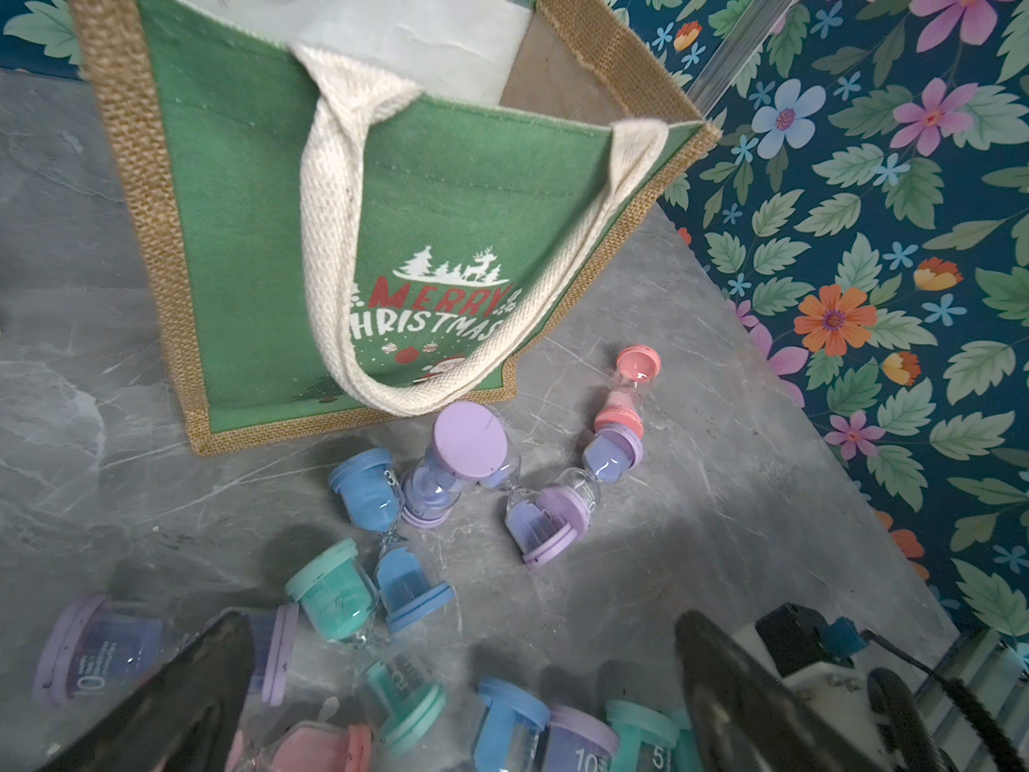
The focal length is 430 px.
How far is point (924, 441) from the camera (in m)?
0.53
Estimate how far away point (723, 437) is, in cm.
48.3
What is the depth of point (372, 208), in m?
0.16
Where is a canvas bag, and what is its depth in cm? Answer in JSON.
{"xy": [373, 231], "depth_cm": 17.4}
